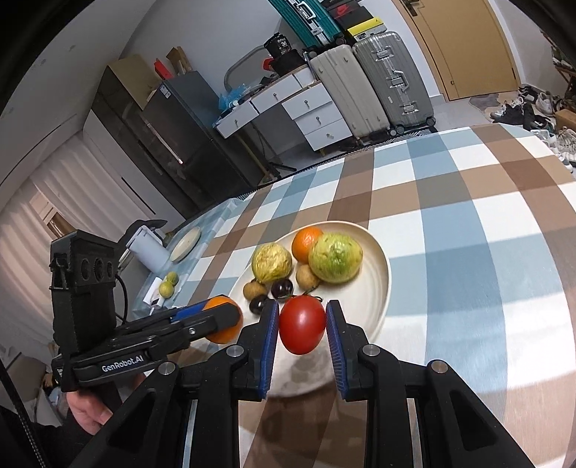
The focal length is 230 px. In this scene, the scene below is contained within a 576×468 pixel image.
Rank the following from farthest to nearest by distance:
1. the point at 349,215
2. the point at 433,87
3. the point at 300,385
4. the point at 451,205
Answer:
the point at 433,87 → the point at 349,215 → the point at 451,205 → the point at 300,385

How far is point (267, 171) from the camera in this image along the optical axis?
2223mm

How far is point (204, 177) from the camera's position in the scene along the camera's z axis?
2.260m

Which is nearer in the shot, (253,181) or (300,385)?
(300,385)

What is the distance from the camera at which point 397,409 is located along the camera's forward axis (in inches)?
1.75

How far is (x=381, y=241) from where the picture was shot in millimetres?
232

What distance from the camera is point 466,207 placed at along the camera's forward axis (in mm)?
188

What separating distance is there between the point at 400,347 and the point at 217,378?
0.141m

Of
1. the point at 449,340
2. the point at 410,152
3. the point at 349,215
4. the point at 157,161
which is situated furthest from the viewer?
the point at 157,161

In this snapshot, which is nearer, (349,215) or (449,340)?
(449,340)

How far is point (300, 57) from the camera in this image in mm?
1297

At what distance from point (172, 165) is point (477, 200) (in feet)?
8.928

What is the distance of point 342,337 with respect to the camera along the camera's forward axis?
8.5 cm

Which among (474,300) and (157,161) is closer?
(474,300)

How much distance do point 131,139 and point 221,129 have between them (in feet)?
4.651

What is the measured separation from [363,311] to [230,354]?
0.456ft

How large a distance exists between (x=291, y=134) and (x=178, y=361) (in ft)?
7.297

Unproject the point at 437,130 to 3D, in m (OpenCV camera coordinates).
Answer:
(0.975, -0.717, 1.166)

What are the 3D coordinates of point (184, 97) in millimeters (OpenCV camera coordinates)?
(-954, -1250, 1648)

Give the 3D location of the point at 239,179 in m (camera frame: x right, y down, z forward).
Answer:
(-0.465, -0.529, 2.124)

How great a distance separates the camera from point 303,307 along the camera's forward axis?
0.385 feet

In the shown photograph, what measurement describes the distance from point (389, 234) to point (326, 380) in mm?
164

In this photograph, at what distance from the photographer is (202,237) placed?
917mm
